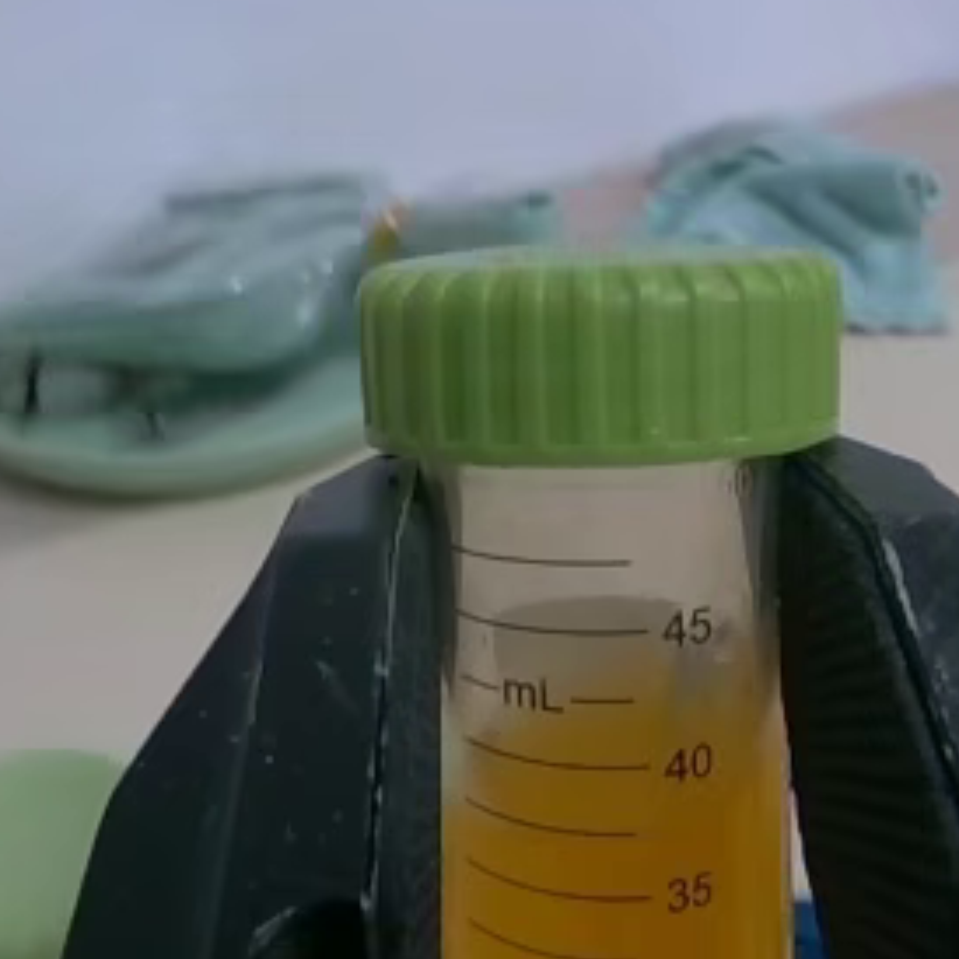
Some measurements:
Estimate depth: the pale green screw cap at (509, 358).
a: 15 cm
b: 43 cm
c: 25 cm
d: 9 cm
Answer: d: 9 cm
I'm curious how long the pale green screw cap at (509, 358) is.
a: 5 cm
b: 3 cm
Answer: b: 3 cm
Depth of the yellow test tube from the viewer?
a: 8 cm
b: 5 cm
c: 2 cm
d: 16 cm
Answer: a: 8 cm
